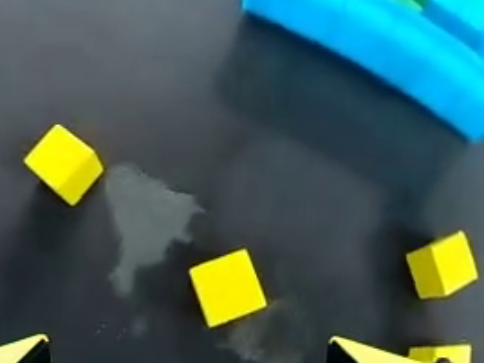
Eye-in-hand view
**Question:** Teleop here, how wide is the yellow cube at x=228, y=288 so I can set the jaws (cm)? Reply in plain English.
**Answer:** The breadth of the yellow cube at x=228, y=288 is about 3.0 centimeters.

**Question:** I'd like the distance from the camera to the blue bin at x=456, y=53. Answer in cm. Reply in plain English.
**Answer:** The blue bin at x=456, y=53 sits 18.5 centimeters from the camera.

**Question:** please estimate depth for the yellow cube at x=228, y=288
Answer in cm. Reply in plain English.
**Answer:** The range from the camera to the yellow cube at x=228, y=288 is 18.0 centimeters.

